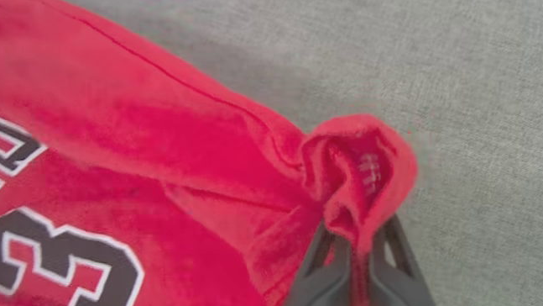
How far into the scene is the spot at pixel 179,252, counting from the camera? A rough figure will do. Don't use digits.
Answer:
One hundred eighty-seven millimetres
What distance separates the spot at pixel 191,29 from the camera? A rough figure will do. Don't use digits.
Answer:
Two hundred twenty-four millimetres
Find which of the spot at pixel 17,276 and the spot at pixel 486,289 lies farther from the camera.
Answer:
The spot at pixel 17,276
